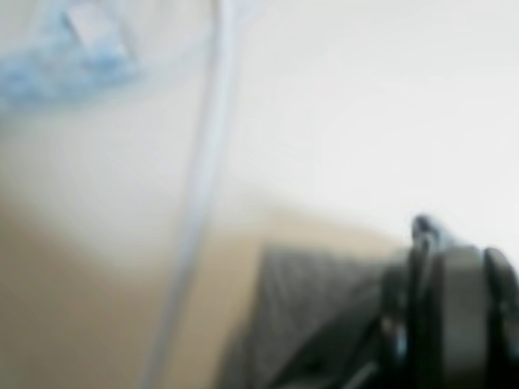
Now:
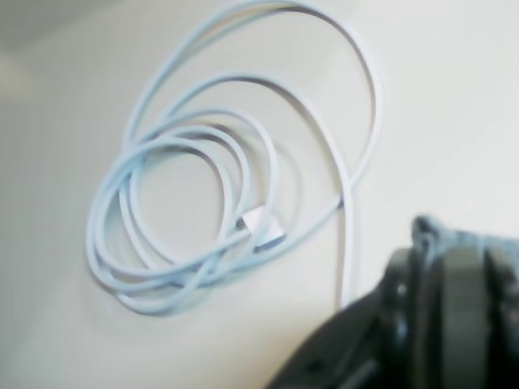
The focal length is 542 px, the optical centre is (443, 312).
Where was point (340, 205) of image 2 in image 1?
[212, 35]
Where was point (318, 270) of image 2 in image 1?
[170, 118]
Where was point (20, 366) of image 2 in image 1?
out of view
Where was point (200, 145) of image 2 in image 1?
out of view
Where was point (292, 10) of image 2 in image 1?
out of view
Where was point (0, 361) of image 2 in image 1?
out of view
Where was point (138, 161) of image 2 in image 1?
out of view
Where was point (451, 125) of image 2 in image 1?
out of view
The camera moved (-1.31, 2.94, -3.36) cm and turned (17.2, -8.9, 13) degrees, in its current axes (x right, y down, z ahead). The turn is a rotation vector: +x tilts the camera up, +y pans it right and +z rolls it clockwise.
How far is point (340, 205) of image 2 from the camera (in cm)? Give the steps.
Match in image 1: (212, 35)
Lens distortion: small
Corrected for the turn = (212, 35) rotated by (-17.2, 8.9, -13) degrees = (289, 266)
Parallax in y = 266 - 205 = 61 px
Pixels from centre = 266 - 312 = -46 px
Depth = (focal length × move down - pixels from centre × move ahead) / parallax = (542 × 2.94 - (-46) × (-3.36)) / 61 = (1593.48 - 154.56) / 61 = 1438.92 / 61 = 23.6 cm
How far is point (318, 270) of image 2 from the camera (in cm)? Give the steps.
Match in image 1: (170, 118)
Lens distortion: small
Corrected for the turn = (170, 118) rotated by (-17.2, 8.9, -13) degrees = (262, 343)
Parallax in y = 343 - 270 = 73 px
Pixels from centre = 343 - 312 = 31 px
Depth = (focal length × move down - pixels from centre × move ahead) / parallax = (542 × 2.94 - 31 × (-3.36)) / 73 = (1593.48 - (-104.16)) / 73 = 1697.64 / 73 = 23.3 cm
